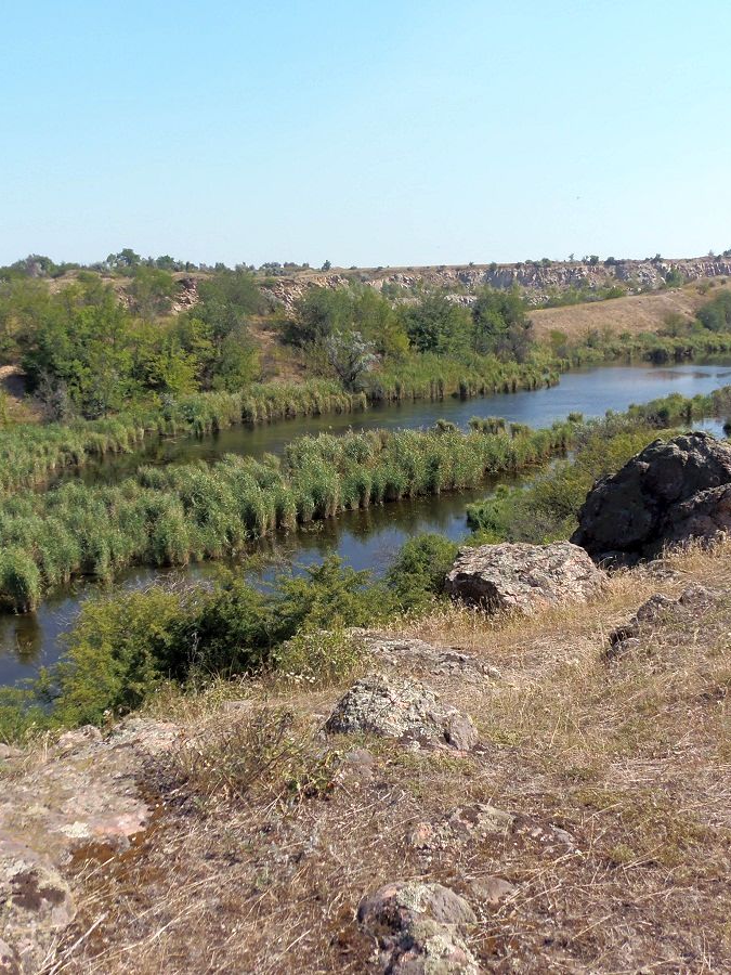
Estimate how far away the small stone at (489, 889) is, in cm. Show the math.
Edges: (468, 881), (516, 893)
Physical size ~ 23.1 cm
Size in the image = sqrt((516 - 468)**2 + (893 - 881)**2) = 49 px
Focal length ~ 770 px
Depth = focal length * physical size / size in the image = 770 * 23.1 / 49 = 363.0 cm
